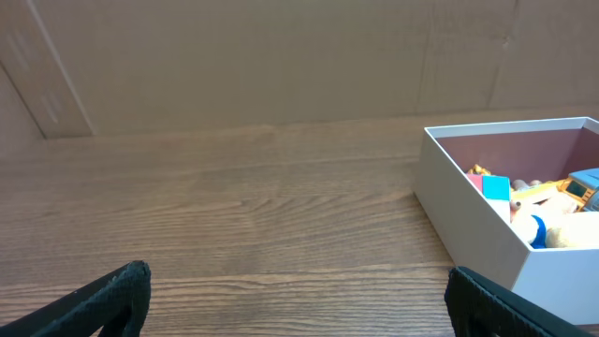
In which direction and by how much should the end effector translate sideways to align with the toy truck in cm? Roughly is fine. Number only. Positive means right.
27
Tool tip moves 9cm along its heading. Still short of the toy truck afterwards?
Yep
